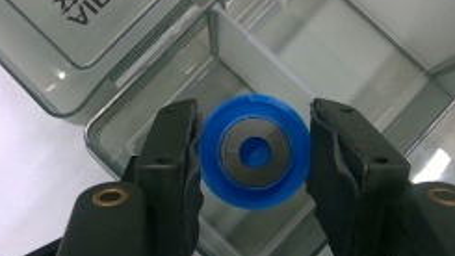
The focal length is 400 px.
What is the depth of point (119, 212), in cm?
6.9
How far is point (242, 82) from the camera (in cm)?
14.5
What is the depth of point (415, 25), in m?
0.132
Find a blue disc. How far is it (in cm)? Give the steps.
Location: (246, 108)
Edges: (254, 95), (254, 208)
Size in pixels = 208 - 95 = 113 px
Real size ≈ 2.7 cm
Depth = focal length · real size / size in pixels = 400 · 2.7 / 113 = 9.6 cm
